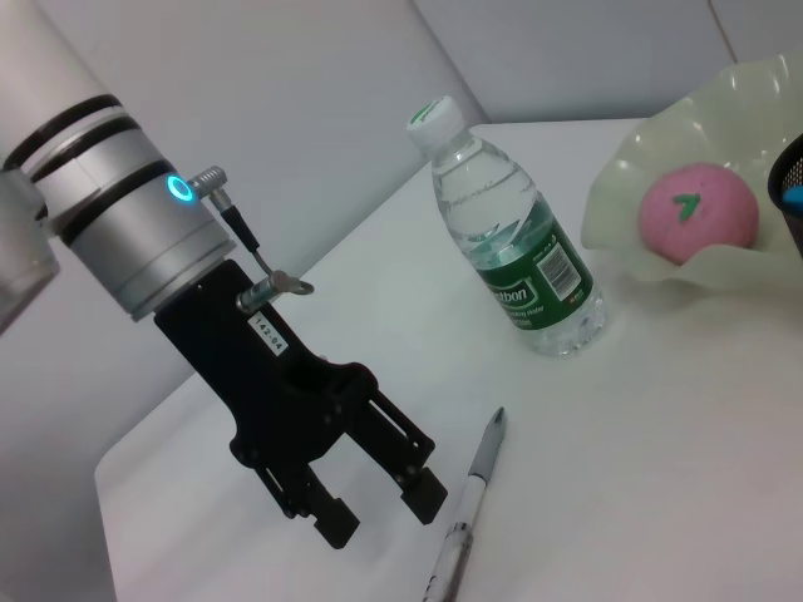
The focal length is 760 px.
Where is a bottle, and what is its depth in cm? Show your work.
Pixel: (503, 225)
Edges: (424, 107), (583, 345)
Apparent span = sqrt((583 - 424)^2 + (345 - 107)^2) = 286 px
True span: about 18.0 cm
Distance = focal length * true span / apparent span = 760 * 18.0 / 286 = 47.8 cm
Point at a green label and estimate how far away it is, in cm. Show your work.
Pixel: (547, 282)
Edges: (503, 306), (579, 257)
Apparent span = sqrt((579 - 503)^2 + (306 - 257)^2) = 90 px
True span: about 5.5 cm
Distance = focal length * true span / apparent span = 760 * 5.5 / 90 = 46.4 cm
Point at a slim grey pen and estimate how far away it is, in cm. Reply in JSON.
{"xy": [444, 582], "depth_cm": 39.6}
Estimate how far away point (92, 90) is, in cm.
33.7
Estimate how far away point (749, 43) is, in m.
0.552
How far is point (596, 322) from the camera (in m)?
0.484
